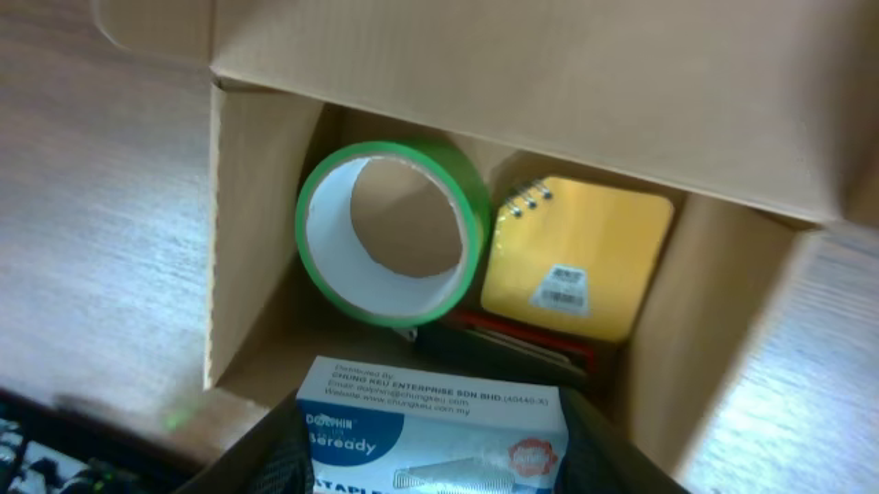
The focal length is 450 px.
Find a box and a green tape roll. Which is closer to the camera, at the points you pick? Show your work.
Box: at (409, 427), depth ≈ 8.2 cm
Green tape roll: at (389, 299), depth ≈ 23.5 cm
Comparison: 8.2 < 23.5
Closer to the camera: box
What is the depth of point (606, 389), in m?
0.243
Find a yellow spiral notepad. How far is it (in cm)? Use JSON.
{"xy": [578, 228], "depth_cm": 21.8}
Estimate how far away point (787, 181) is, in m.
0.118
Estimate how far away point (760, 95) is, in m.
0.114
